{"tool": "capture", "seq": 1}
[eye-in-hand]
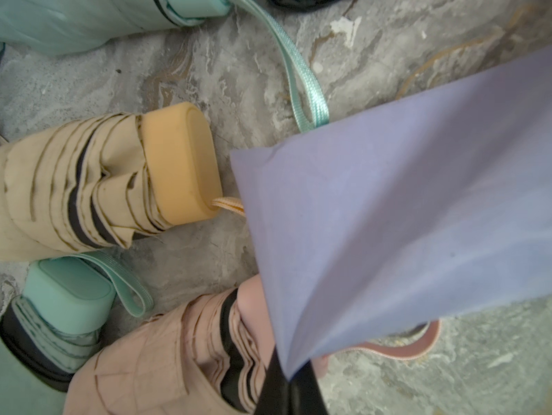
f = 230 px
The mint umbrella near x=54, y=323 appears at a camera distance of 14.4 cm.
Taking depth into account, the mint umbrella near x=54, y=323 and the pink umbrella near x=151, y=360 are 8.1 cm apart.
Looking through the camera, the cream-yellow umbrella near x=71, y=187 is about 11.0 cm away.
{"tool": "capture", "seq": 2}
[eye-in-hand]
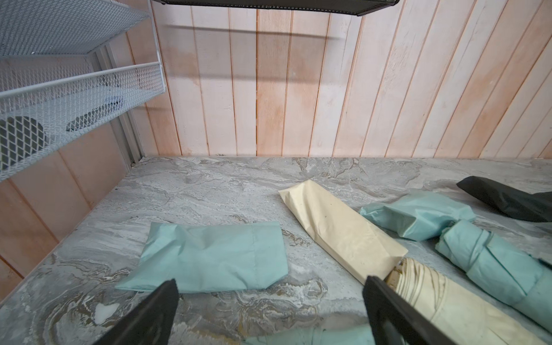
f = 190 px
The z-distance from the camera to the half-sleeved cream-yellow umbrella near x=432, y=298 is 16.8 cm.
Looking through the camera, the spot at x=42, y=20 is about 18.6 cm away.
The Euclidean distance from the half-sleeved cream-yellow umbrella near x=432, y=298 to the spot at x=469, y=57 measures 49.8 cm.
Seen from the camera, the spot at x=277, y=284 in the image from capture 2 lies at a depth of 21.7 cm.
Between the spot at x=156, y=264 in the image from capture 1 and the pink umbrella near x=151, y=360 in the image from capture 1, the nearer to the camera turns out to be the pink umbrella near x=151, y=360 in the image from capture 1.
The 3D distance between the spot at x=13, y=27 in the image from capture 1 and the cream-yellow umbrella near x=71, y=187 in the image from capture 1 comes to 9.0 cm.
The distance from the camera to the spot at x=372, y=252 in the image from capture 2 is 22.2 cm.
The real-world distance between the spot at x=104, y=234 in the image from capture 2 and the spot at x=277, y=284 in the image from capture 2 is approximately 24.3 cm.
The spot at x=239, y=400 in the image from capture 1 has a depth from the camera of 10.4 cm.
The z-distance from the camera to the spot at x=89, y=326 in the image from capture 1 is 14.7 cm.
